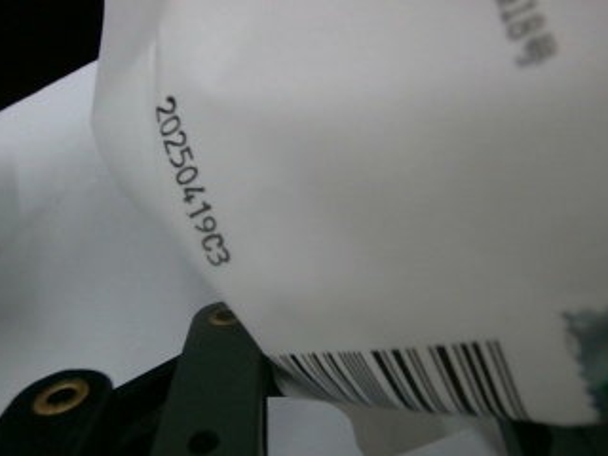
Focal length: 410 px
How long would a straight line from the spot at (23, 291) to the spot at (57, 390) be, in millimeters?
161 mm
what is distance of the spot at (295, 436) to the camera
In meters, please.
0.126 m
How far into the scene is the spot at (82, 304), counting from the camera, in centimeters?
18.6 cm
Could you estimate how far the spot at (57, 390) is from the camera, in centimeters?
7.0 cm
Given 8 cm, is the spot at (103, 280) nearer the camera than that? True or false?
false
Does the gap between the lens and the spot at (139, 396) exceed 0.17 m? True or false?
false
